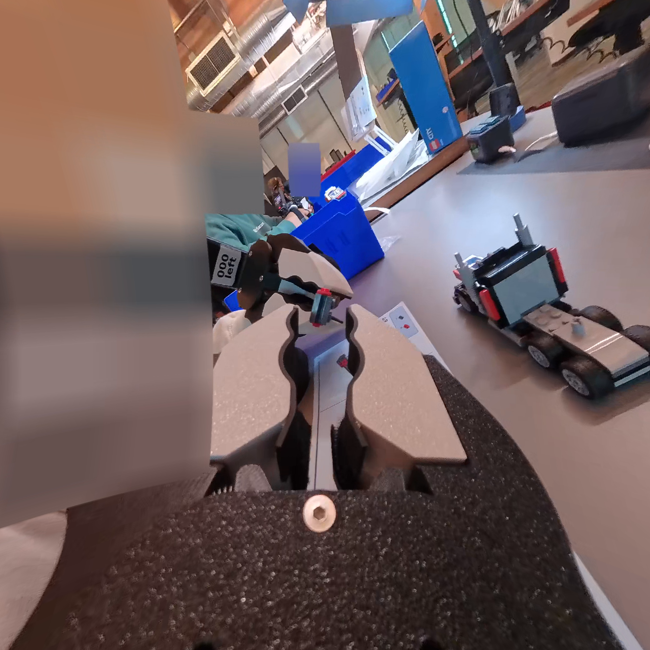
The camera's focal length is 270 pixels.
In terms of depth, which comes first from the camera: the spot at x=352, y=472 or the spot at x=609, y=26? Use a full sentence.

Of the spot at x=352, y=472 and the spot at x=609, y=26, the one in front from the camera's view is the spot at x=352, y=472.

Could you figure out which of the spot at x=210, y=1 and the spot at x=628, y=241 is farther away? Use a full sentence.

From the camera's viewpoint, the farther of the spot at x=210, y=1 and the spot at x=628, y=241 is the spot at x=210, y=1.

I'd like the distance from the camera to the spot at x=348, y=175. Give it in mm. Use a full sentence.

The spot at x=348, y=175 sits 1511 mm from the camera.

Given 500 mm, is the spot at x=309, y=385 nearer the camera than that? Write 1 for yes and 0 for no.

1

